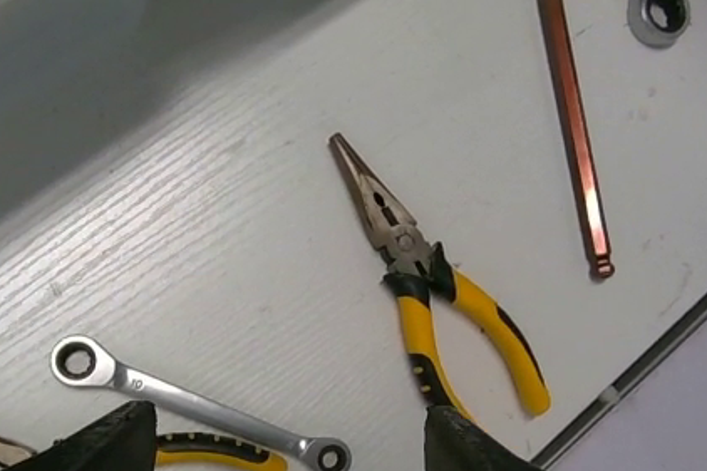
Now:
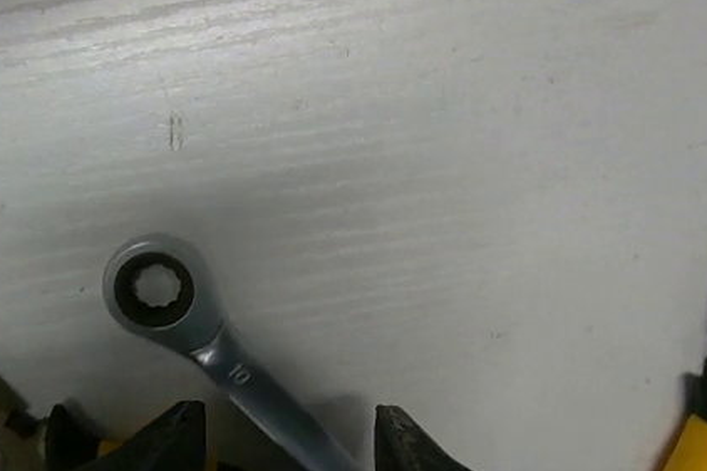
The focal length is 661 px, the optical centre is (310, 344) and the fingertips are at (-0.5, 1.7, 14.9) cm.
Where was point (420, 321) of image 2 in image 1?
[219, 320]
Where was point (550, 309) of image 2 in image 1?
[282, 285]
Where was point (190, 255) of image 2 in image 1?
[86, 339]
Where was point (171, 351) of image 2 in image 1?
[96, 387]
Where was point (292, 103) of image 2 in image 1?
[100, 256]
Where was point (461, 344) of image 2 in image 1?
[247, 321]
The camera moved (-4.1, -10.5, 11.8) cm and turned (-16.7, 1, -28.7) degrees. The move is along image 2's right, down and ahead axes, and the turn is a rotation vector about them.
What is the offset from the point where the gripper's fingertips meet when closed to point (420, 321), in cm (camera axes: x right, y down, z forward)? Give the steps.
Match in image 1: (219, 320)
Lens distortion: small
Without the rotation = (219, 320) rotated by (16.7, -1, 28.7) degrees = (275, 79)
Shift in y = 79 - 321 = -242 px
Pixels from centre = 79 - 344 = -265 px
Depth = (focal length * move down - pixels from centre * move ahead) / shift = (661 * (-10.5) - (-265) * 11.8) / (-242) = (-6940.5 - (-3127)) / (-242) = -3813.5 / (-242) = 15.8 cm
Right of the camera = (x - centre x) * depth / focal length = (420 - 310) * 15.8 / 661 = 2.6 cm
Down from the camera = (y - centre y) * depth / focal length = (321 - 344) * 15.8 / 661 = -0.5 cm
Offset = (right, down, depth) - fingertips = (2.6, -0.5, 15.8) - (-0.5, 1.7, 14.9) = (3.1, -2.2, 0.9) cm
Between the fingers? no
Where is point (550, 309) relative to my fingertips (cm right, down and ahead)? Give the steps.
Match in image 1: (282, 285)
Lens distortion: small
Without the rotation = (282, 285) rotated by (16.7, -1, 28.7) degrees = (352, 78)
Shift in y = 78 - 309 = -231 px
Pixels from centre = 78 - 344 = -266 px
Depth = (focal length * move down - pixels from centre * move ahead) / shift = (661 * (-10.5) - (-266) * 11.8) / (-231) = (-6940.5 - (-3138.8)) / (-231) = -3801.7 / (-231) = 16.5 cm
Right of the camera = (x - centre x) * depth / focal length = (550 - 310) * 16.5 / 661 = 6.0 cm
Down from the camera = (y - centre y) * depth / focal length = (309 - 344) * 16.5 / 661 = -0.9 cm
Offset = (right, down, depth) - fingertips = (6.0, -0.9, 16.5) - (-0.5, 1.7, 14.9) = (6.5, -2.6, 1.6) cm
Between the fingers? no
